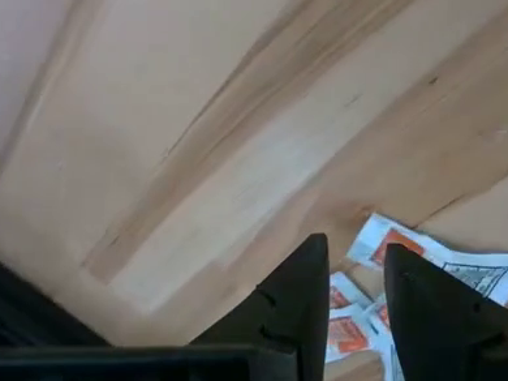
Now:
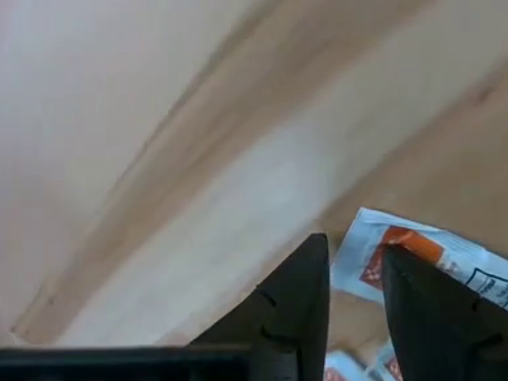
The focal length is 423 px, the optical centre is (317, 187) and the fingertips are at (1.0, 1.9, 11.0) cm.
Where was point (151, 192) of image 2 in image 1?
[197, 153]
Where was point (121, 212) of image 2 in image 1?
[174, 168]
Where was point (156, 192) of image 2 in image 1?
[201, 153]
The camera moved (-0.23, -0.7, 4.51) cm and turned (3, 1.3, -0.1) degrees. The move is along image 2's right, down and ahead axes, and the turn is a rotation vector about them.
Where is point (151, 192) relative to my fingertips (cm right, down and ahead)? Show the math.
In image 1: (197, 153)
Lens distortion: small
With the camera's turn undone = (197, 153) rotated by (-3, -1.3, 0.1) degrees = (187, 175)
Parallax in x = 187 − 151 = 36 px
Pixels from centre = 187 − 317 = -130 px
Depth = (focal length × move right − pixels from centre × move ahead) / parallax = (423 × (-0.23) − (-130) × 4.51) / 36 = (-97.29 − (-586.3)) / 36 = 489.01 / 36 = 13.6 cm
Right of the camera = (x − centre x) × depth / focal length = (151 − 317) × 13.6 / 423 = -5.3 cm
Down from the camera = (y − centre y) × depth / focal length = (192 − 187) × 13.6 / 423 = 0.2 cm
Offset = (right, down, depth) − fingertips = (-5.3, 0.2, 13.6) − (1.0, 1.9, 11.0) = (-6.3, -1.7, 2.6) cm
Is that point where the fingertips would close? no
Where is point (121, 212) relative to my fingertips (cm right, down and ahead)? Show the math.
In image 1: (174, 168)
Lens distortion: small
With the camera's turn undone = (174, 168) rotated by (-3, -1.3, 0.1) degrees = (163, 190)
Parallax in x = 163 − 121 = 42 px
Pixels from centre = 163 − 317 = -154 px
Depth = (focal length × move right − pixels from centre × move ahead) / parallax = (423 × (-0.23) − (-154) × 4.51) / 42 = (-97.29 − (-694.54)) / 42 = 597.25 / 42 = 14.2 cm
Right of the camera = (x − centre x) × depth / focal length = (121 − 317) × 14.2 / 423 = -6.6 cm
Down from the camera = (y − centre y) × depth / focal length = (212 − 187) × 14.2 / 423 = 0.8 cm
Offset = (right, down, depth) − fingertips = (-6.6, 0.8, 14.2) − (1.0, 1.9, 11.0) = (-7.6, -1.1, 3.2) cm
Is that point where the fingertips would close? no
